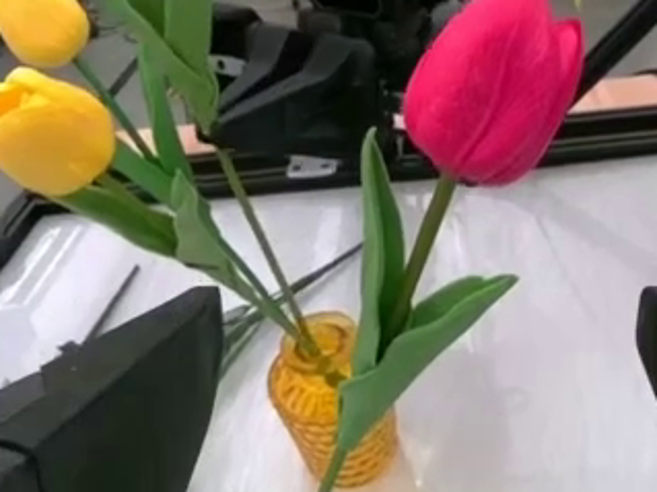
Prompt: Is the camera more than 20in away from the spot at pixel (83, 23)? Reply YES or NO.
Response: NO

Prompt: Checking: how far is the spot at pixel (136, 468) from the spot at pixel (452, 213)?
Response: That's roughly 553mm.

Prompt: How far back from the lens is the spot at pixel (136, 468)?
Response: 81mm from the camera.

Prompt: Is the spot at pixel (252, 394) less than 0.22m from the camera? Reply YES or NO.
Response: NO

